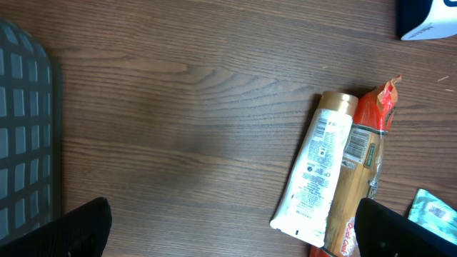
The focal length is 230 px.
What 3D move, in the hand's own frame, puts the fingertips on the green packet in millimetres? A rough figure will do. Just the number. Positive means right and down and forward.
(318, 206, 195)
